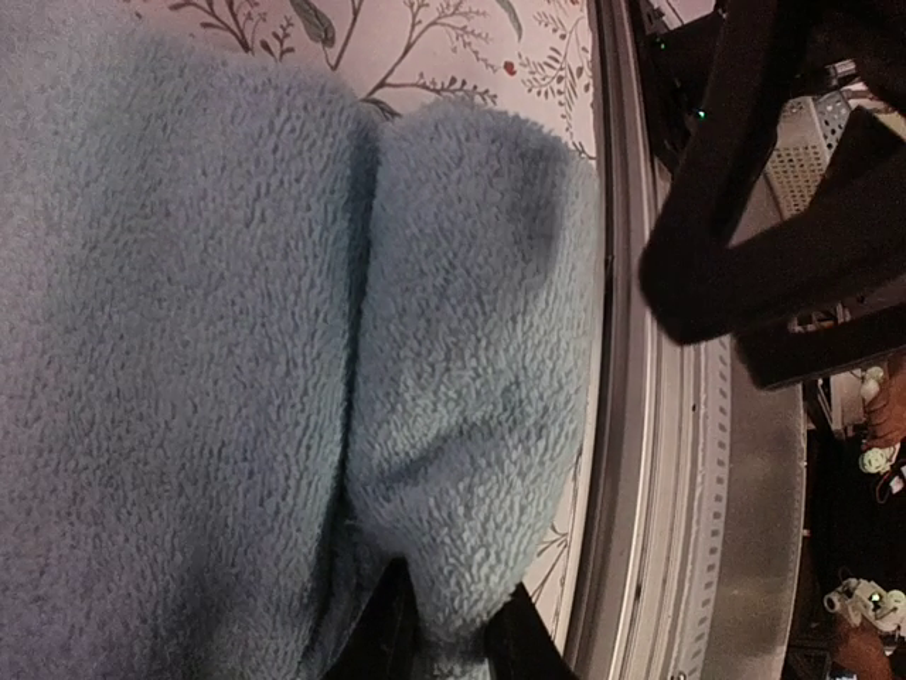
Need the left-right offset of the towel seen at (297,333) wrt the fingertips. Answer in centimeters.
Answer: Left: 2.8 centimeters.
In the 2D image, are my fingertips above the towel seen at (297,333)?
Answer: No.
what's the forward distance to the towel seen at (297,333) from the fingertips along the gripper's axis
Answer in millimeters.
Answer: Approximately 16 millimeters.
